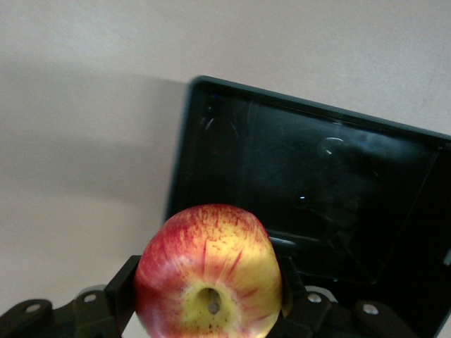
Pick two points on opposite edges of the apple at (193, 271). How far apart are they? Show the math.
Physical size ≈ 6.6 cm
Endpoints: (137, 271), (279, 271)
Apparent size = 279 − 137 = 142 px
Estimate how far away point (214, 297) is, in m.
0.122
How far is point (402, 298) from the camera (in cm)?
35.2
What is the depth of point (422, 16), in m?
0.294
